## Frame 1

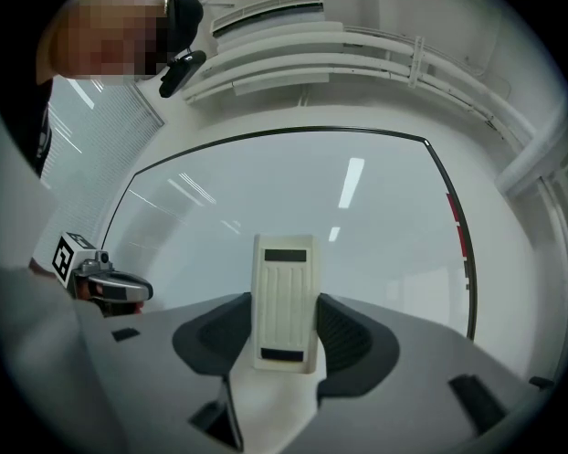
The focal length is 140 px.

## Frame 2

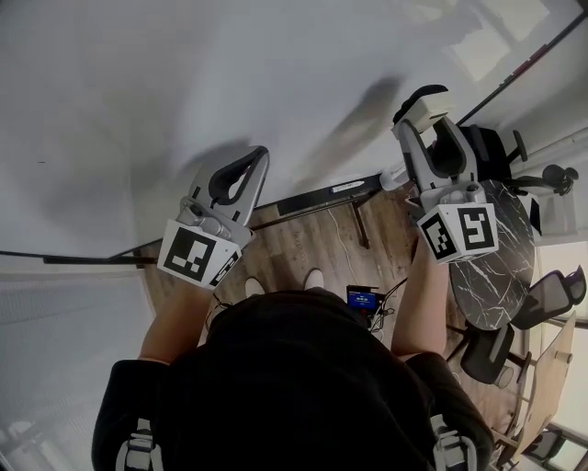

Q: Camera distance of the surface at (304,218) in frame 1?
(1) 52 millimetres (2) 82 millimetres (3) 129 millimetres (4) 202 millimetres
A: (4) 202 millimetres
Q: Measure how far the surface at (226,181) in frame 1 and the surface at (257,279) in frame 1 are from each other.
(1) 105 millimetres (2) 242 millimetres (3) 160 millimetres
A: (2) 242 millimetres
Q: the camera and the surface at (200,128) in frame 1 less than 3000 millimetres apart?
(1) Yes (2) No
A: (1) Yes
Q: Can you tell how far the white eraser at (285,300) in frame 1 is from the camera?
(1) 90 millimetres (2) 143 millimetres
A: (1) 90 millimetres
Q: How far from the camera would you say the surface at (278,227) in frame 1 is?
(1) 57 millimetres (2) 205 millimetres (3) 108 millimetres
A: (2) 205 millimetres
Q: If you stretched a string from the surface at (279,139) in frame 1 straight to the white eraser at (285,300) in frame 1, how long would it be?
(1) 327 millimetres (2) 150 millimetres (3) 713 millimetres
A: (1) 327 millimetres
